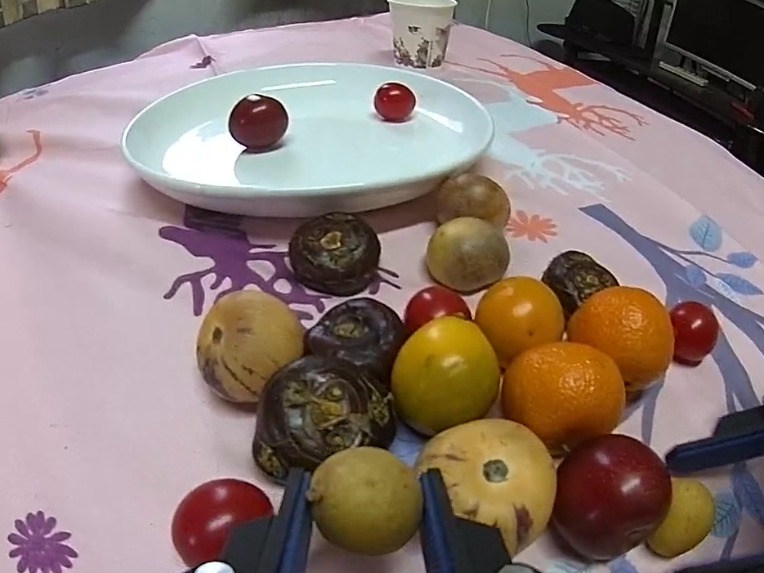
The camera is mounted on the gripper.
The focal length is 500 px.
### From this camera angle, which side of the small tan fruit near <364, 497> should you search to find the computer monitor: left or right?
right

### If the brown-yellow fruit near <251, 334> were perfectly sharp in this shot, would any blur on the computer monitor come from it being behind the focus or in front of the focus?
behind the focus

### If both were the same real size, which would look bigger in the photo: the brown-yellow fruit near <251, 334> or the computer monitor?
the brown-yellow fruit

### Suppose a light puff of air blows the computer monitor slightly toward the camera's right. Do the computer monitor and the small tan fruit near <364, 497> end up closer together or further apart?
further apart

